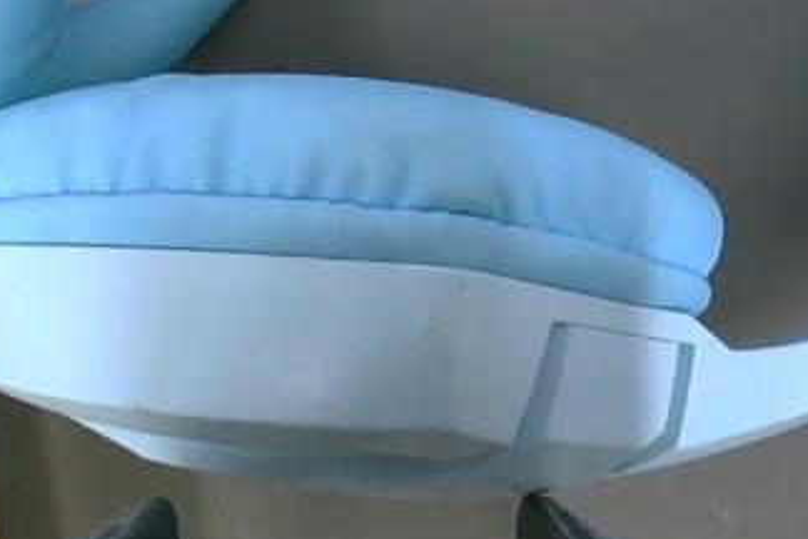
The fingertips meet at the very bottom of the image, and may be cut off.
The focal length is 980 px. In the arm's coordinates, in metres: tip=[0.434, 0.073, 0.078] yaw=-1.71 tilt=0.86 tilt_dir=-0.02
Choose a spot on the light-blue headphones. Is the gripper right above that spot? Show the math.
Light-blue headphones: at (345, 283)
Spot straight below the gripper: (386, 475)
Gap right in the picture ≈ 0.006 m (measured in the arm's xy plane; from this camera angle, the point appears left of the landing spot)
Gap up in the picture ≈ 0.032 m
Picture right, in the arm's axes = (cos(yaw), sin(yaw)) = (cos(-1.71), sin(-1.71)) = (-0.139, -0.990)
Picture up, in the arm's axes = (-sin(yaw), cos(yaw)) = (0.990, -0.139)
Move = gap right × picture right + gap up × picture up = 0.006 × (-0.139, -0.990) + 0.032 × (0.990, -0.139) = (0.031, -0.010) m
Target = tip + move = (0.434, 0.073) + (0.031, -0.010) = (0.465, 0.063) m
Distance to move = √(0.031² + (-0.010)²) = 0.033 m
Lined up (within 0.02 m)? 0.033 ≥ 0.02, so no
